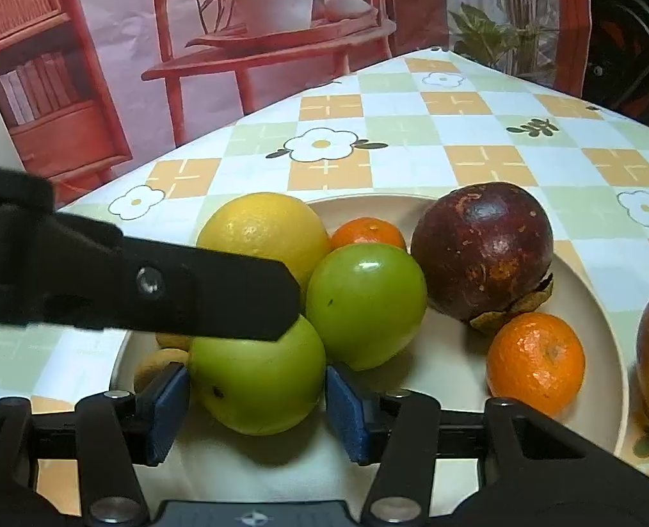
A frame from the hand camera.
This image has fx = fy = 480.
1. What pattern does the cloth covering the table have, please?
Checks with flowers
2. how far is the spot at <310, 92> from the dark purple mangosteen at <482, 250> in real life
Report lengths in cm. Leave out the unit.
32.3
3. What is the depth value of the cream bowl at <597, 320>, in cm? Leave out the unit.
16.8
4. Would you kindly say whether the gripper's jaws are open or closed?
The gripper's jaws are open.
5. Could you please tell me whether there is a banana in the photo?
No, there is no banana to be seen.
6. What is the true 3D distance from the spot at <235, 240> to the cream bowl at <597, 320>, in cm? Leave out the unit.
14.9
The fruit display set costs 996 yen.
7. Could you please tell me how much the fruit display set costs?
The fruit display set costs 996 yen.
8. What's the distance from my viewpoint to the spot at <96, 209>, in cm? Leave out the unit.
31.4
